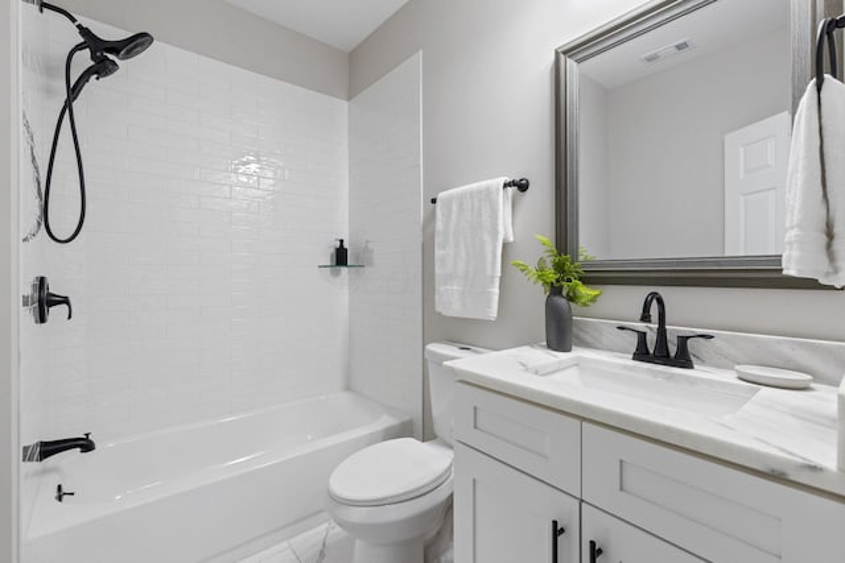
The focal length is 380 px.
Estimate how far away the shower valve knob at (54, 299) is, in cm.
129.3
